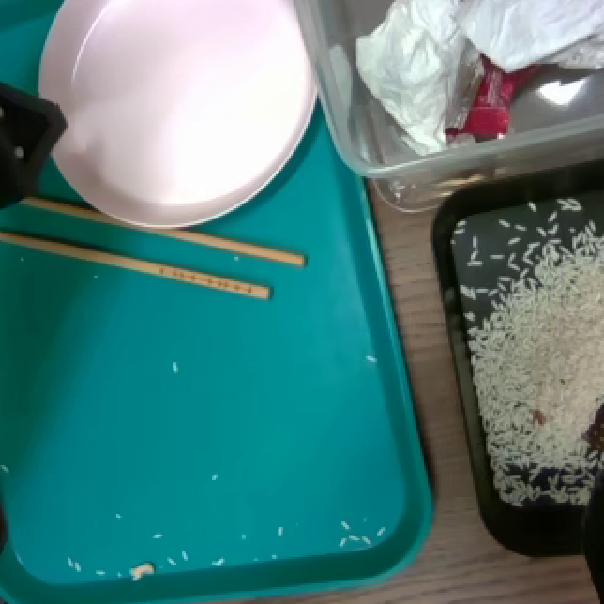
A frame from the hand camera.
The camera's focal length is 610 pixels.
Pointing the fingers straight at the plate seen at [173, 72] calls for a shift of 7.9 cm to the left and 2.9 cm up.
The teal tray seen at [235, 451] lies ahead of the gripper tips, along the gripper axis, by 22.6 cm.
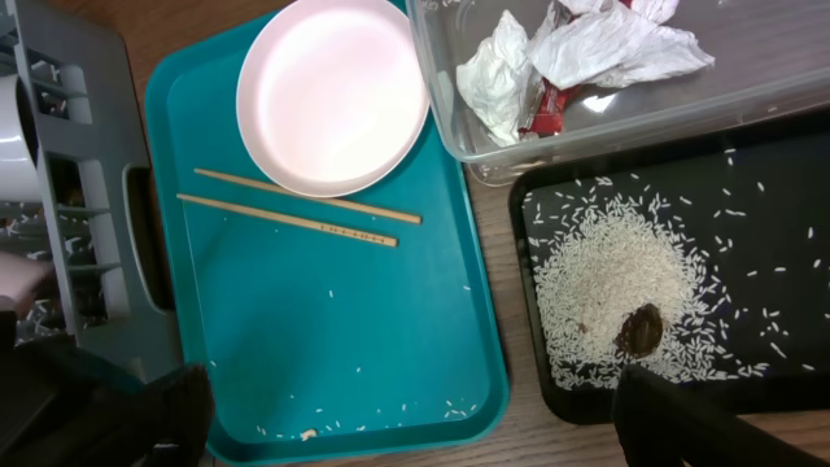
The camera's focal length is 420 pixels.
Pointing the fingers straight at the plate seen at [332, 103] calls for a shift of 7.6 cm to the left and 1.8 cm up.
The plate seen at [332, 103] lies ahead of the gripper tips, along the gripper axis, by 33.4 cm.
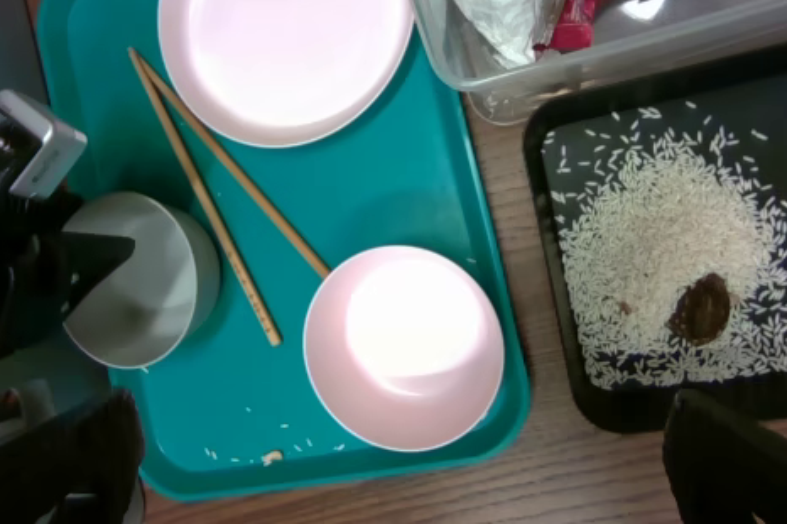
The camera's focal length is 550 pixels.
Pointing the fingers straight at the plate seen at [282, 2] calls for a shift of 8.3 cm to the left and 4.9 cm up.
The teal tray seen at [380, 186] lies ahead of the gripper tips, along the gripper axis, by 26.8 cm.
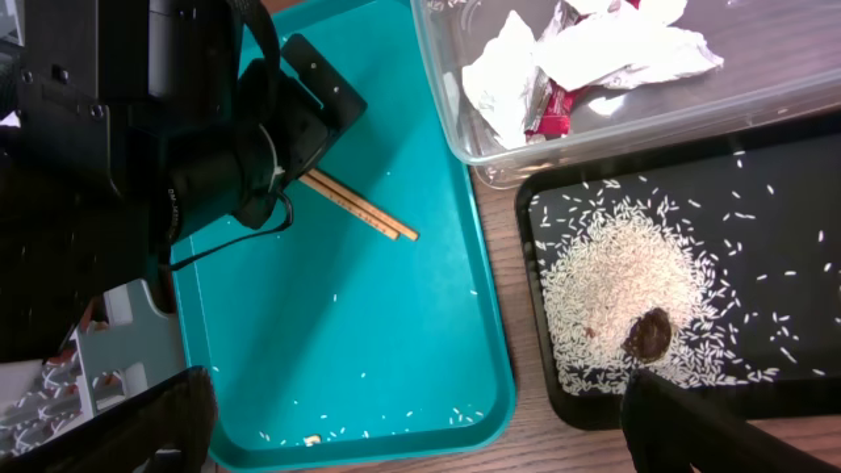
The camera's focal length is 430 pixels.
The black tray seen at [790, 157] lies ahead of the gripper tips, along the gripper axis, by 22.6 cm.
